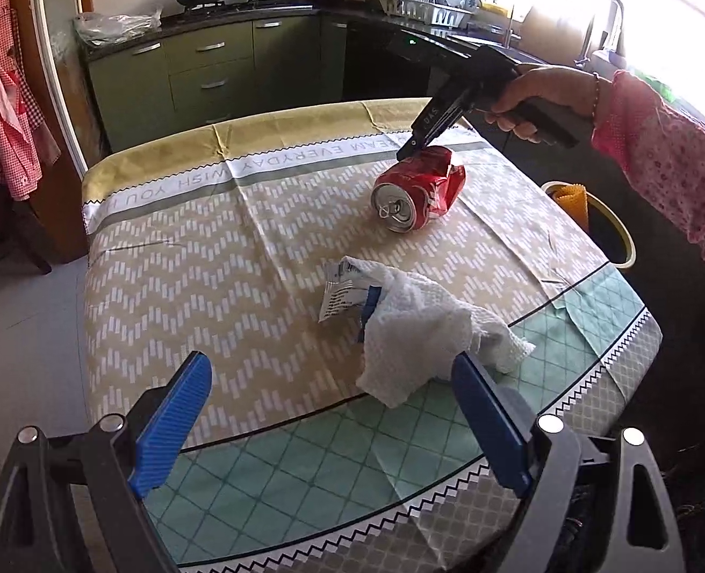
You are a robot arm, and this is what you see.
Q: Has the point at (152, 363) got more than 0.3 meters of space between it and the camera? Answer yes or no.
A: No
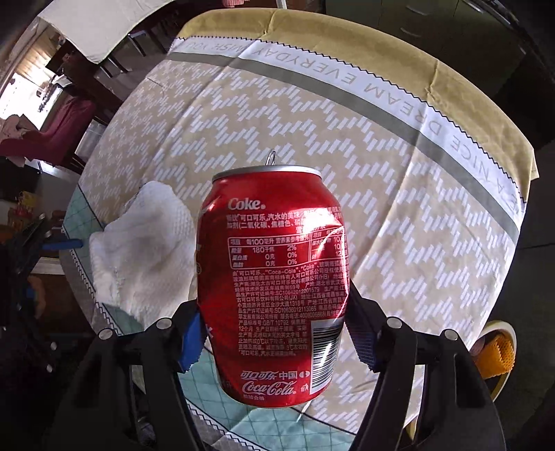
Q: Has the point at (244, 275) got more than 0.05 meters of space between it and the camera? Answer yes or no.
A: Yes
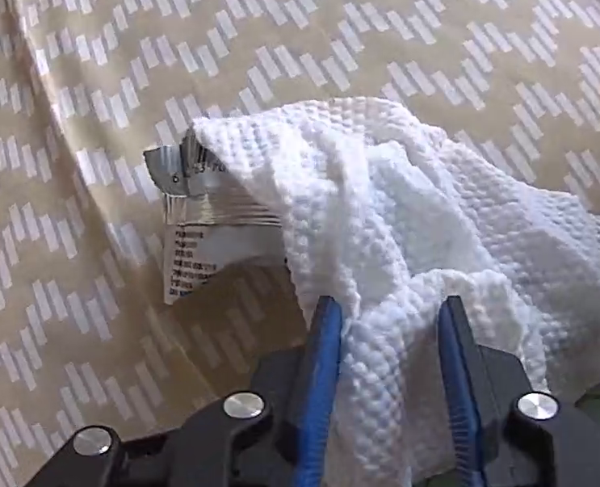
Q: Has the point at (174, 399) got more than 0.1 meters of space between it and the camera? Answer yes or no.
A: Yes
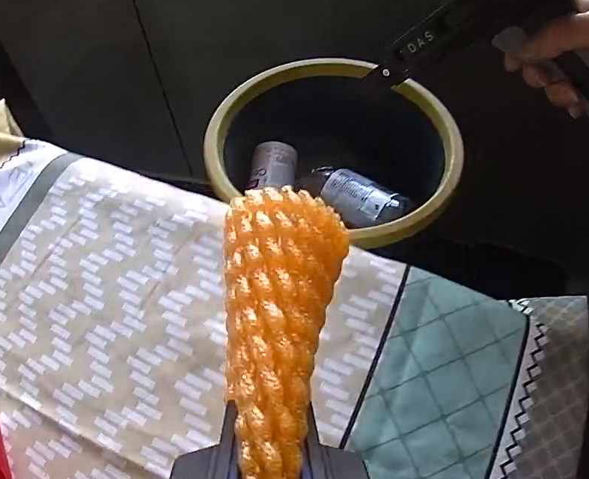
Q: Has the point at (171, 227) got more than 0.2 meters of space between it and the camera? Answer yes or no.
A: Yes
